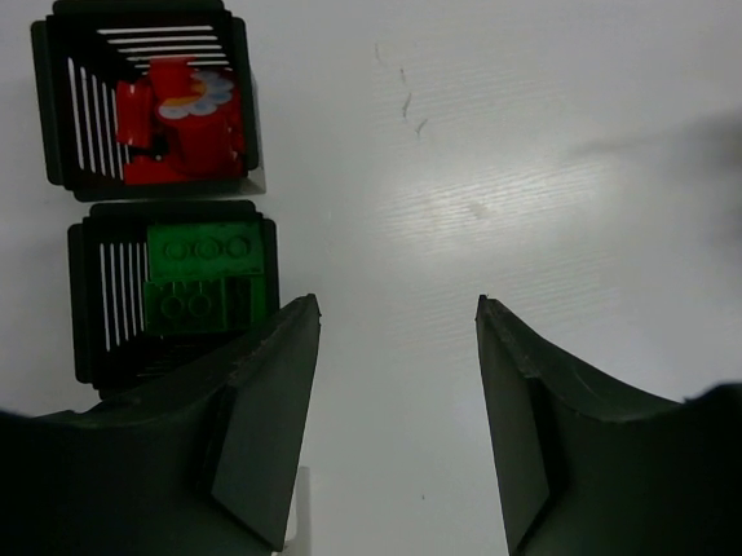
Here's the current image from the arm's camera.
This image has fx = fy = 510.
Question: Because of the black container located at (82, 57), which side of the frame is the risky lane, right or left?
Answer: Left

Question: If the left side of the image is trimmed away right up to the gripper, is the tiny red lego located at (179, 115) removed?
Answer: Yes

